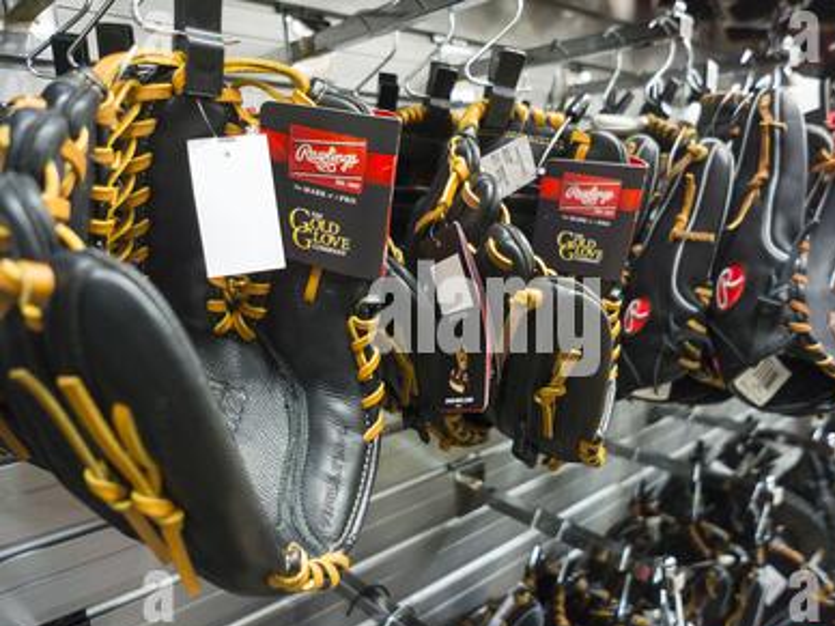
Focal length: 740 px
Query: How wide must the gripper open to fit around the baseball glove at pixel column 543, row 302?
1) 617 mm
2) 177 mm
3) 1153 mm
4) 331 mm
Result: 2) 177 mm
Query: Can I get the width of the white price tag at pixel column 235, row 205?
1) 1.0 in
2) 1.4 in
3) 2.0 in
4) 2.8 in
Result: 3) 2.0 in
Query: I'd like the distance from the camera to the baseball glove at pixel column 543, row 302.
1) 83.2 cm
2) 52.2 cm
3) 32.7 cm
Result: 2) 52.2 cm
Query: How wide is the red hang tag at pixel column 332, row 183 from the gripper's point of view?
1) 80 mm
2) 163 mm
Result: 1) 80 mm
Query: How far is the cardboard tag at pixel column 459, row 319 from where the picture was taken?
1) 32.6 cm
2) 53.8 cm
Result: 2) 53.8 cm
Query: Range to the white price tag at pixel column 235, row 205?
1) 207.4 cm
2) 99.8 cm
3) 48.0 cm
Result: 3) 48.0 cm
